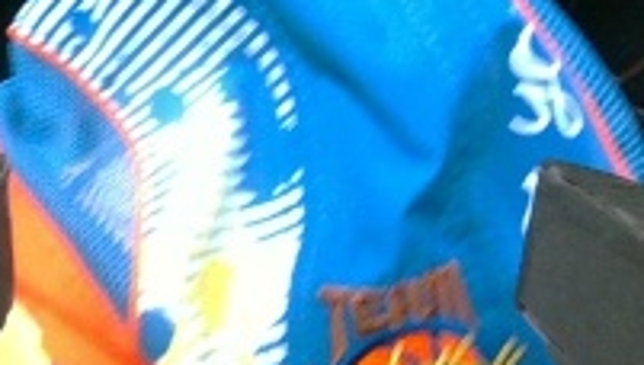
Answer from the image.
Identify whichever of point column 11, row 353 and point column 565, row 337 lies farther from the camera. -> Point column 11, row 353.
Determine whether point column 578, row 340 is positioned at a distance of less than 20 cm from the camera. Reply YES or NO. -> YES.
Guess how far point column 584, row 331 is from the lens. -> 9.3 cm.
Please give distance of point column 565, row 337 from point column 578, row 340. -> 0.3 cm.
